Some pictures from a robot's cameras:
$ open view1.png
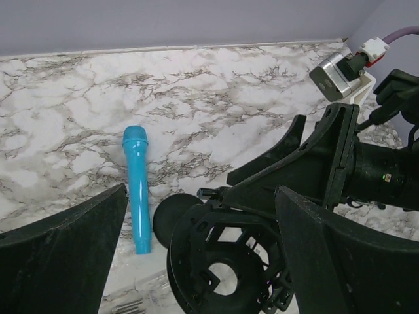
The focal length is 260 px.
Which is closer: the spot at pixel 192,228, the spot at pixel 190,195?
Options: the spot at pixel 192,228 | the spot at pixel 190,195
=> the spot at pixel 192,228
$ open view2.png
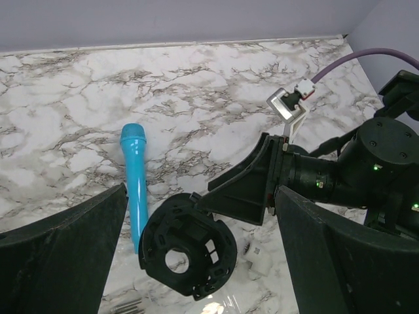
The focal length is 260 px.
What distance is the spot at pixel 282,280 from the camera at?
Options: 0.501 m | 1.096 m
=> 0.501 m
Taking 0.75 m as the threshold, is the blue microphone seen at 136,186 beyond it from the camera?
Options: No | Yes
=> No
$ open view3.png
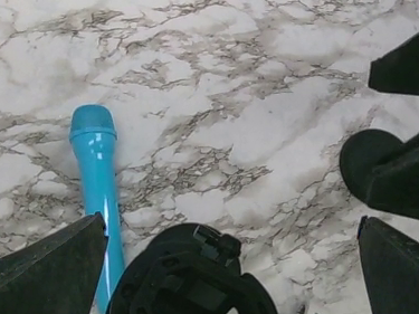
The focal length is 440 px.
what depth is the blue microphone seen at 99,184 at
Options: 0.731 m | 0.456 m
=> 0.456 m
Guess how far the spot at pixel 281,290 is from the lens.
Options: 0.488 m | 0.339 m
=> 0.488 m
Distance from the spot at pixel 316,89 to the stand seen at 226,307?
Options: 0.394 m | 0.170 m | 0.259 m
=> 0.394 m
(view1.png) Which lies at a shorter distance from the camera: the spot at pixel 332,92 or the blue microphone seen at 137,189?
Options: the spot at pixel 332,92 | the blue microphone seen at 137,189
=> the spot at pixel 332,92
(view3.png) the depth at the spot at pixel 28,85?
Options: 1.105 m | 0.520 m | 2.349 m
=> 0.520 m
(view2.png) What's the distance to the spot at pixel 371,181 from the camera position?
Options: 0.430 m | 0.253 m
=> 0.253 m
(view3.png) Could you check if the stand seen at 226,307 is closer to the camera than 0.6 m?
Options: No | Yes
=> Yes
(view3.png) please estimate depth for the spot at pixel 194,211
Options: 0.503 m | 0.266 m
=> 0.503 m
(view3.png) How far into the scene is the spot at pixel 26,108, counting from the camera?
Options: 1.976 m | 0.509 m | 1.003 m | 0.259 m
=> 0.509 m
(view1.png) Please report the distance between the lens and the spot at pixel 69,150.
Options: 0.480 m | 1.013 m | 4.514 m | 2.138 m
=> 0.480 m
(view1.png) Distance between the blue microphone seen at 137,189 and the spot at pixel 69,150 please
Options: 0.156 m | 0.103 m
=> 0.156 m
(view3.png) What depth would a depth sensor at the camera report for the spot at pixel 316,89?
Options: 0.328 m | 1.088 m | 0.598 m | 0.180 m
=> 0.598 m
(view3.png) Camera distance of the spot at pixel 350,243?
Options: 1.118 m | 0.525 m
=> 0.525 m
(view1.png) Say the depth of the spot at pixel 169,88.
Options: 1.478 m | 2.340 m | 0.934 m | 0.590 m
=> 0.590 m
